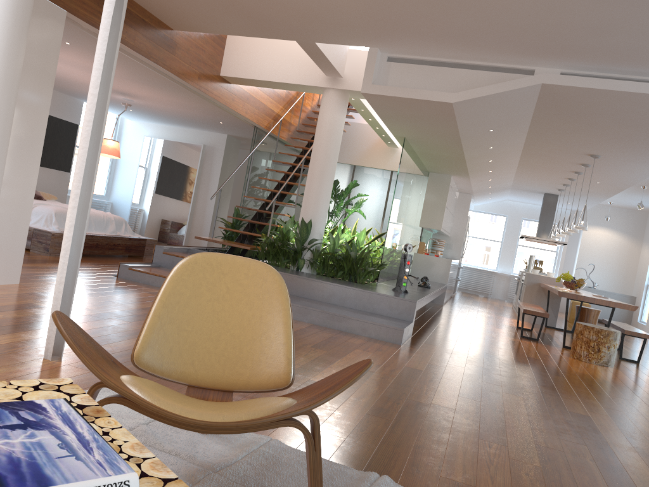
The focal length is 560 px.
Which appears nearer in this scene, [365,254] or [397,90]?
[397,90]

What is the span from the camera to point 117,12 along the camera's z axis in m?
2.89

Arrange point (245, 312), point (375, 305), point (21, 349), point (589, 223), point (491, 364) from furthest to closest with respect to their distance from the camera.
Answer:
point (589, 223)
point (375, 305)
point (491, 364)
point (21, 349)
point (245, 312)

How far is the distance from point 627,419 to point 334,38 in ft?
13.2

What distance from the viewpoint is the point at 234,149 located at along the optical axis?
11006 mm

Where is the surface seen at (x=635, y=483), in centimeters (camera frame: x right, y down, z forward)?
(146, 113, 264)

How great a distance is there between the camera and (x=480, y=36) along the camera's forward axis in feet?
15.2

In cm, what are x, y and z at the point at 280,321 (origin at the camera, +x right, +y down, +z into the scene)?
(-16, 29, 207)

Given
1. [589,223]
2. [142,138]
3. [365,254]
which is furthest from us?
[589,223]

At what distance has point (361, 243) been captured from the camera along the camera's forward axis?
25.2 ft

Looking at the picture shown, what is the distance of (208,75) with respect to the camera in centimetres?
683

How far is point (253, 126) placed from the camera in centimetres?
869

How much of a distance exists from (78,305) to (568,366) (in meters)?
4.62

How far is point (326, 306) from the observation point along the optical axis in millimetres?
5645

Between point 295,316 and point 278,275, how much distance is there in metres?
3.30

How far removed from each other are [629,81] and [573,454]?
334 centimetres

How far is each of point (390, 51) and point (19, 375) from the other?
4.26 m

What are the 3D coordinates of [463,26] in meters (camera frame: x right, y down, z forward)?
(1.11, -1.73, 4.50)

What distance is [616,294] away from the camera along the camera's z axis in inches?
504

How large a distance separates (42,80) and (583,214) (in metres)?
6.42

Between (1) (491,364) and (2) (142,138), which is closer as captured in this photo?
(1) (491,364)

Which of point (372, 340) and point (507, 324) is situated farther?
point (507, 324)

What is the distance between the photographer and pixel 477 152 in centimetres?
763
